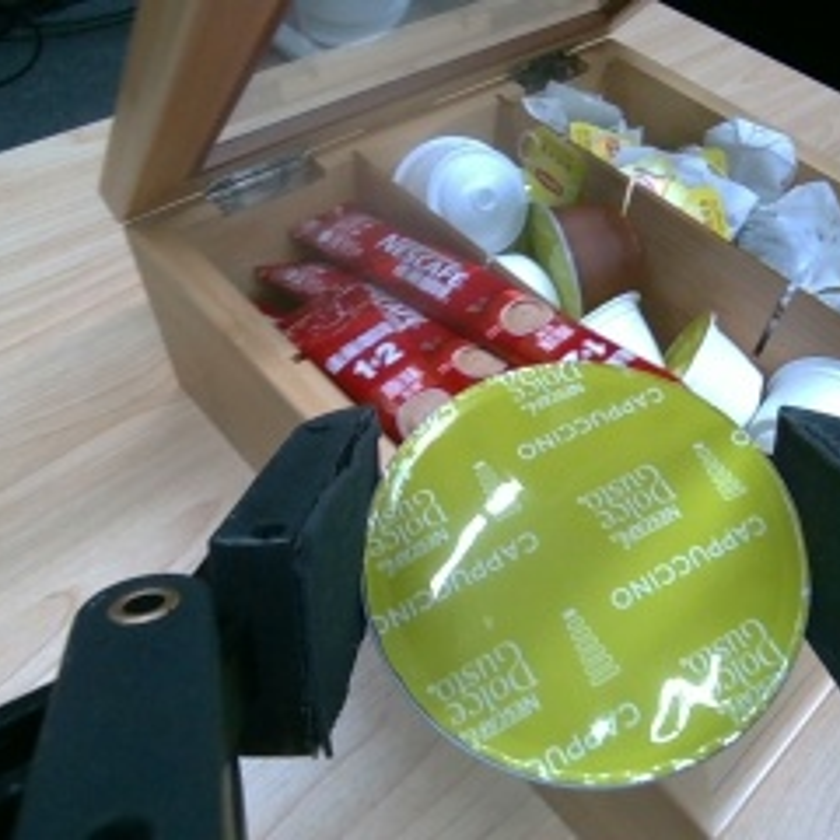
Q1. Find the distance between the lid at 586,586 and the camera.
A1. 3.0 inches

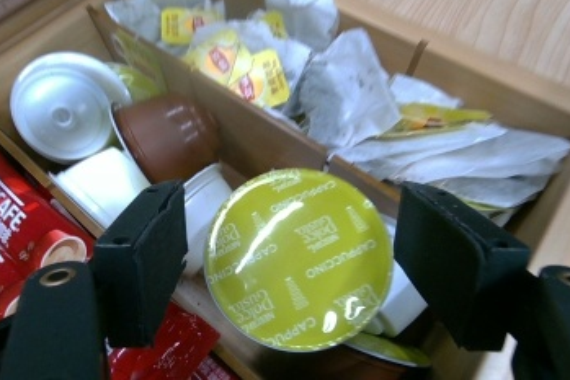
Q2. Find the distance between the lid at 298,260 and the camera.
A2. 3.3 inches

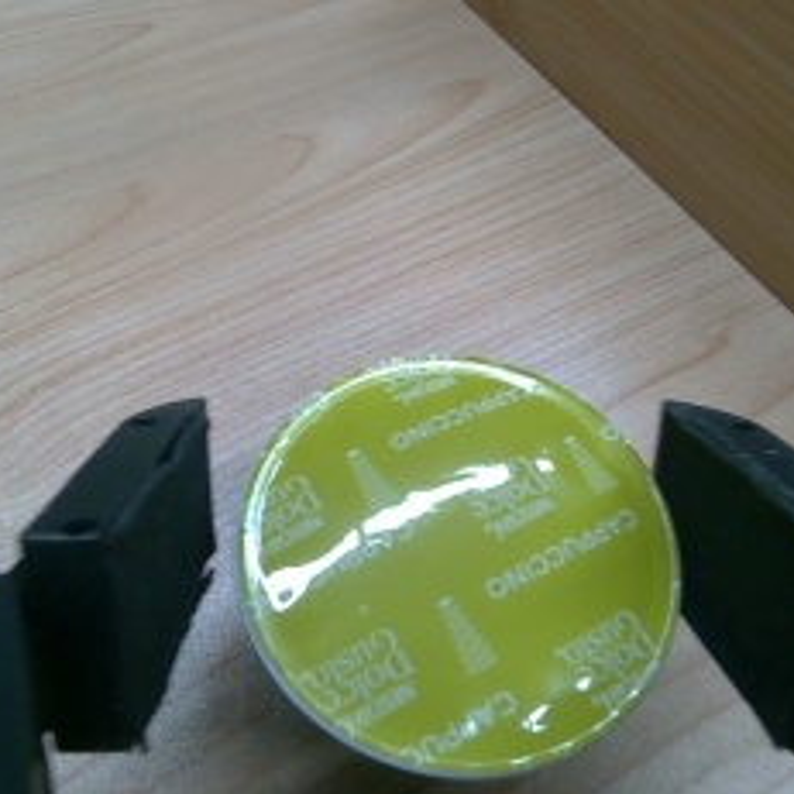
Q3. Find the distance between the lid and the camera.
A3. 3.0 inches

